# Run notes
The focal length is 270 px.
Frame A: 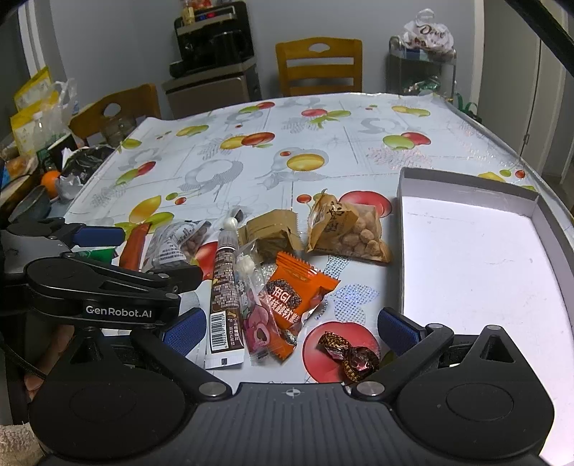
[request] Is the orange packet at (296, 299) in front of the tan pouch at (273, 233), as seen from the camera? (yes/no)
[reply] yes
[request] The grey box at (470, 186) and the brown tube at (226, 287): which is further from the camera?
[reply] the grey box
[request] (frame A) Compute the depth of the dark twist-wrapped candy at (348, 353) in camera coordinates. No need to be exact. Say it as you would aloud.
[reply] seven inches
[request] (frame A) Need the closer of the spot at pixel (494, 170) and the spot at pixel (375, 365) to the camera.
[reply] the spot at pixel (375, 365)
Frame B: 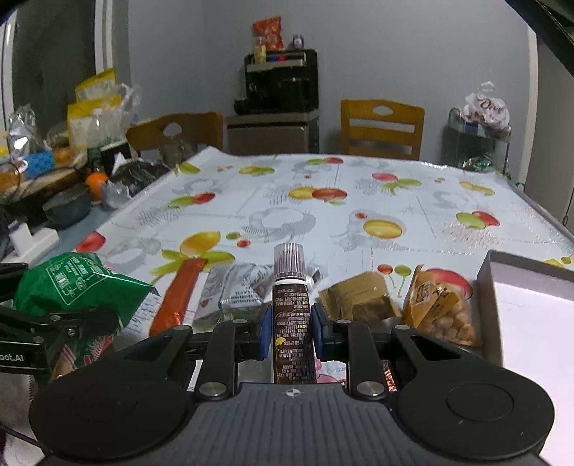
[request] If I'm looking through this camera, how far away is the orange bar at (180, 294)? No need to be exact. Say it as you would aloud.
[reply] ten inches
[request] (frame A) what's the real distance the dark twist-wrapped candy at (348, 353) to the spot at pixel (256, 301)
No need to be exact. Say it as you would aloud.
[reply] three inches
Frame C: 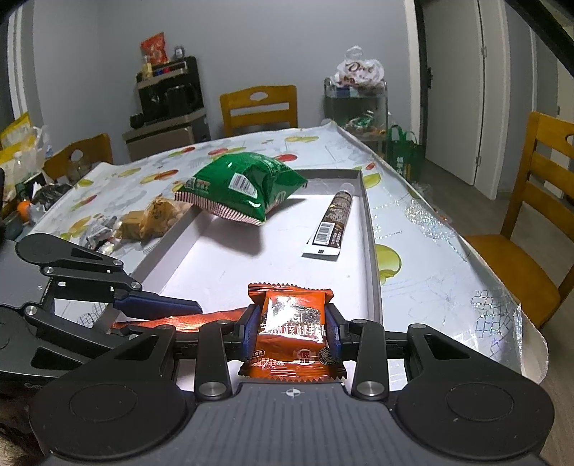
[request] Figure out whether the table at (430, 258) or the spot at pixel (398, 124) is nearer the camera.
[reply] the table at (430, 258)
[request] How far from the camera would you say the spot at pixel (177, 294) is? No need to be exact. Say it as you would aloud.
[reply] nine inches
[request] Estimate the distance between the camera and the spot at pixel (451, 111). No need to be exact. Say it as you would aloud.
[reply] seventy-nine inches
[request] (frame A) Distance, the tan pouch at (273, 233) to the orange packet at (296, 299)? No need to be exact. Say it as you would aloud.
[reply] three inches
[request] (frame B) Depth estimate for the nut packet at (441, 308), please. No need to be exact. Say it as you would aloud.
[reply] seven inches
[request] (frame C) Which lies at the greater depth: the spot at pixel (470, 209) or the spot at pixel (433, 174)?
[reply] the spot at pixel (433, 174)
